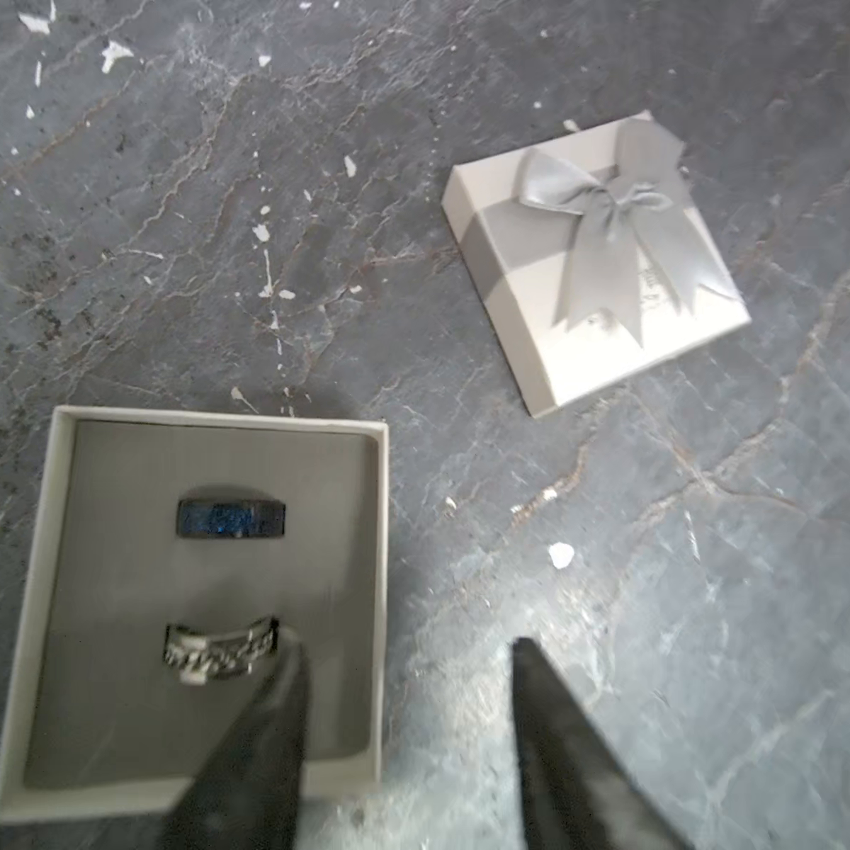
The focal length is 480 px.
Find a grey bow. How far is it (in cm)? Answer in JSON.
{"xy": [630, 210], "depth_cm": 14.4}
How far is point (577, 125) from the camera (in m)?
0.175
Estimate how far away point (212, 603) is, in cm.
12.5
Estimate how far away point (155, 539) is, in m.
0.126
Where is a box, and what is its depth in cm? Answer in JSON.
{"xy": [110, 733], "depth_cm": 11.6}
